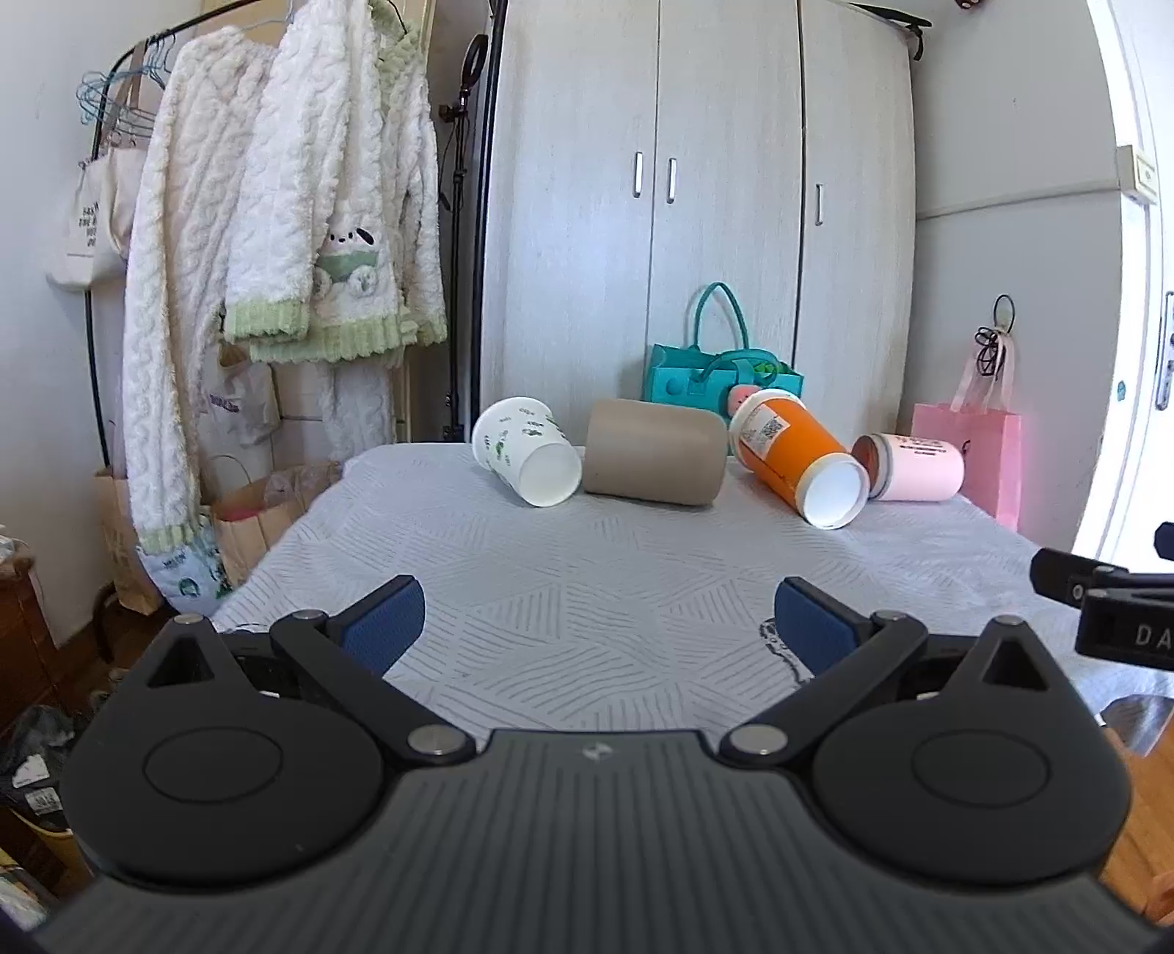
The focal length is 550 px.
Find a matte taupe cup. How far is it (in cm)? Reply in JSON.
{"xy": [646, 452], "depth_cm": 39.3}
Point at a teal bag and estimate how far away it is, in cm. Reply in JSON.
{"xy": [682, 376], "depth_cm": 93.3}
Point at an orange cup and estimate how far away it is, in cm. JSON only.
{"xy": [776, 439], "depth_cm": 42.7}
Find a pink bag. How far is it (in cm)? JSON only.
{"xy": [988, 435], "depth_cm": 83.5}
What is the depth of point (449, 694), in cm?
19.6
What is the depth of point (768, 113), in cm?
99.3
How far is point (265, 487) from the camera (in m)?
1.01
